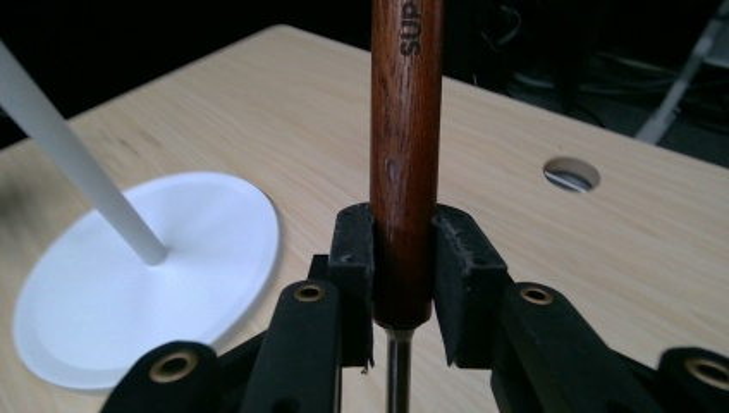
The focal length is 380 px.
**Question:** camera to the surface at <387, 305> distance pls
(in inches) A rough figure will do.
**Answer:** 4 inches.

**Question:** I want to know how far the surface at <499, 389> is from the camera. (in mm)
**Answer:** 69 millimeters.

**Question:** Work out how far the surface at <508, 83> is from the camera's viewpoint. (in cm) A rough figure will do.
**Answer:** 161 centimeters.

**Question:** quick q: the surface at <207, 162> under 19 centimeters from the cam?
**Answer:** No.

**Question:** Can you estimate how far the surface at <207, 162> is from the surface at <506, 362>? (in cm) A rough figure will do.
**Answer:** 41 centimeters.

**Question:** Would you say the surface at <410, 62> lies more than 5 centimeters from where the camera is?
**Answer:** Yes.

